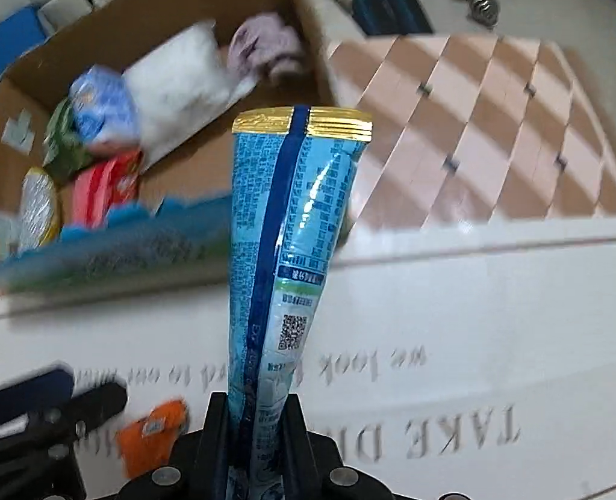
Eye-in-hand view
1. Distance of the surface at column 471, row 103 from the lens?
Roughly 12.0 in from the viewpoint.
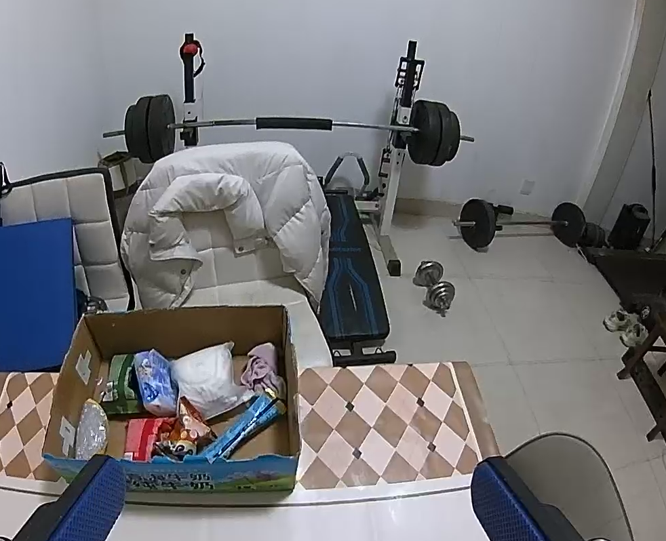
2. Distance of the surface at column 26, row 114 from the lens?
Roughly 41.4 in from the viewpoint.
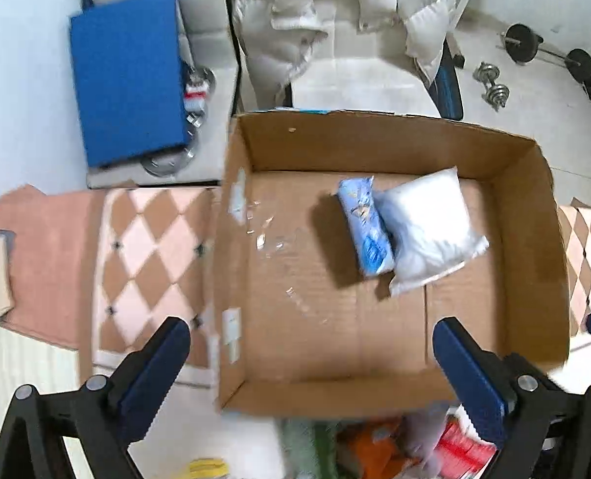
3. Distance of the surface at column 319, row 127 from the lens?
Roughly 10.0 in from the viewpoint.
